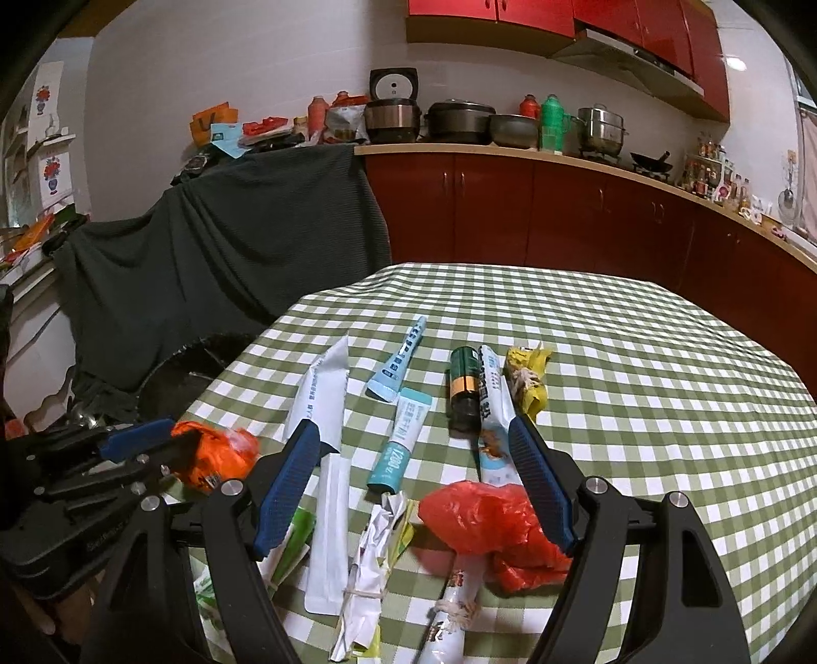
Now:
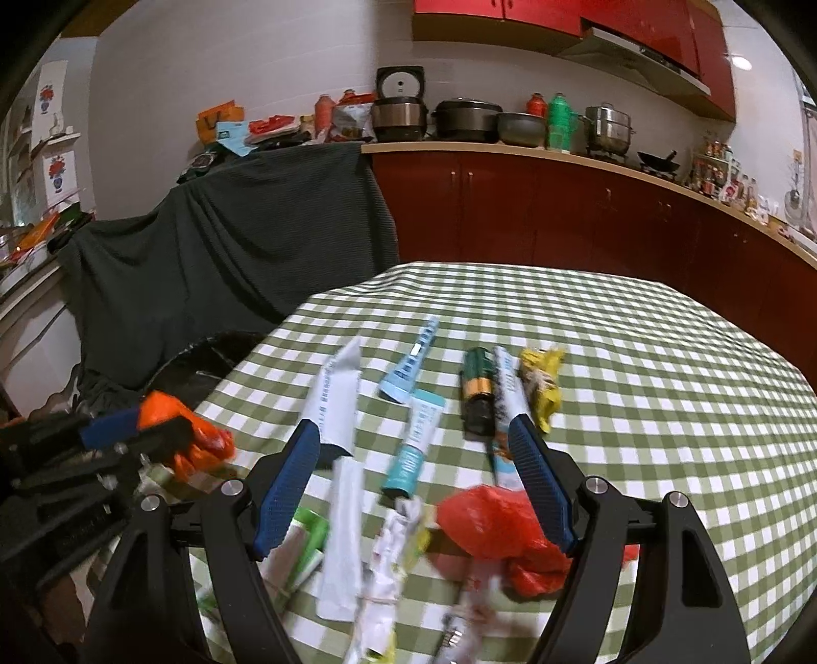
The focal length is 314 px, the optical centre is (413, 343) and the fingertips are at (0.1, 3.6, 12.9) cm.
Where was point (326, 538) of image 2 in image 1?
[313, 533]
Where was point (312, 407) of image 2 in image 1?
[300, 405]
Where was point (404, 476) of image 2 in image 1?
[389, 472]
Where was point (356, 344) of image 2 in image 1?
[344, 343]
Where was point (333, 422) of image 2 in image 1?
[321, 419]
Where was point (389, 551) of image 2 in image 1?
[374, 545]
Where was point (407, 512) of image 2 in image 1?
[392, 508]
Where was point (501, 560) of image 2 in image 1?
[485, 555]
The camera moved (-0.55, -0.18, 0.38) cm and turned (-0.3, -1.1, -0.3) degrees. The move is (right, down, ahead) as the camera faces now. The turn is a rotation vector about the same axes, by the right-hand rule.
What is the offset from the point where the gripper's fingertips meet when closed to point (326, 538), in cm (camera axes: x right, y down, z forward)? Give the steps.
Match in image 1: (313, 533)
Lens distortion: too large to triangulate
Estimated depth ≈ 13.5 cm
Right of the camera ≈ -4.5 cm
Down from the camera ≈ 10.1 cm
Offset = (right, down, depth) - fingertips = (-4.5, 10.1, 13.5) - (0.1, 3.6, 12.9) = (-4.6, 6.5, 0.6) cm
Between the fingers? no
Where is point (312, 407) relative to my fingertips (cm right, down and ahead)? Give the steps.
Match in image 1: (300, 405)
Lens distortion: small
Corrected for the turn = (300, 405) rotated by (0.3, 1.1, 0.3) degrees = (307, 402)
Shift in x = 307 - 312 = -5 px, too small to triangulate
Estimated depth ≈ 18.3 cm
Right of the camera ≈ -6.2 cm
Down from the camera ≈ 3.9 cm
Offset = (right, down, depth) - fingertips = (-6.2, 3.9, 18.3) - (0.1, 3.6, 12.9) = (-6.3, 0.3, 5.4) cm
Between the fingers? no
